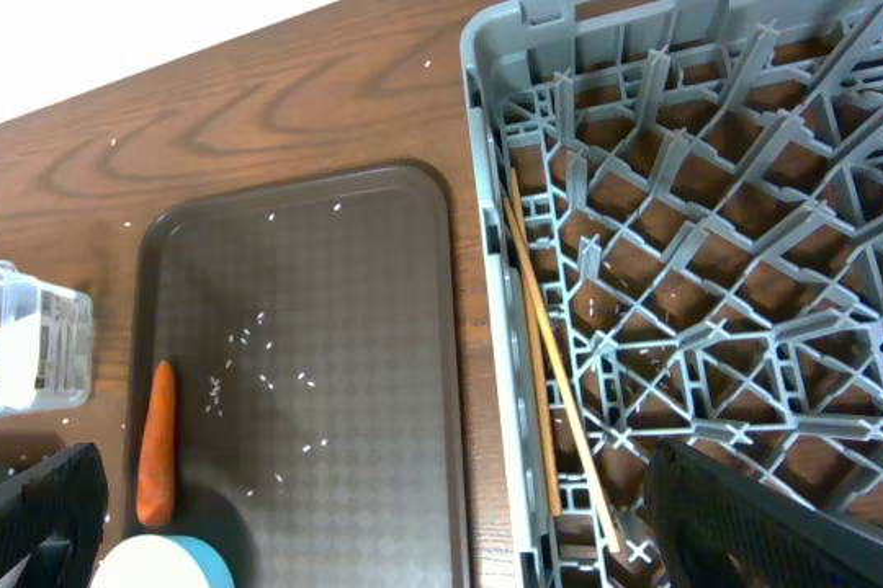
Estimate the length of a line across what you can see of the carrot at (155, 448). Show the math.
True size ≈ 13.2 cm
Edges: (154, 525), (157, 366)
Apparent size = √((157 − 154)² + (525 − 366)²) = 159 px
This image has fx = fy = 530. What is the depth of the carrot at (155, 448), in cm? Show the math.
Distance = focal length × true size ÷ apparent size = 530 × 13.2 ÷ 159 = 44.0 cm
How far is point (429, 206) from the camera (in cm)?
42.7
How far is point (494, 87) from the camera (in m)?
0.38
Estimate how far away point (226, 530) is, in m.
0.43
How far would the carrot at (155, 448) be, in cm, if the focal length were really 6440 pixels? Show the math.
Distance = focal length × true size ÷ apparent size = 6440 × 13.2 ÷ 159 = 534.6 cm
